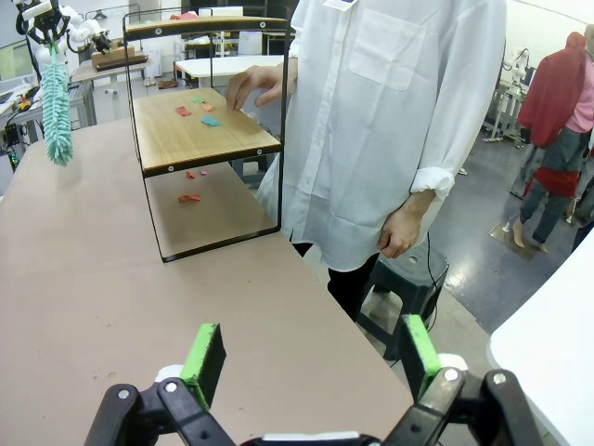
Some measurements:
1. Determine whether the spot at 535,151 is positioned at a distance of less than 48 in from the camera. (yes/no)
no
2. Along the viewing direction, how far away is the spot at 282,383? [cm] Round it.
approximately 36 cm
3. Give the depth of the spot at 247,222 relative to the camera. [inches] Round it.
approximately 24 in
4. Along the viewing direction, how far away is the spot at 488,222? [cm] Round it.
approximately 228 cm
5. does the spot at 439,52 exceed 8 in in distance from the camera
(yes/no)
yes
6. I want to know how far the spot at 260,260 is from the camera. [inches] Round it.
approximately 21 in
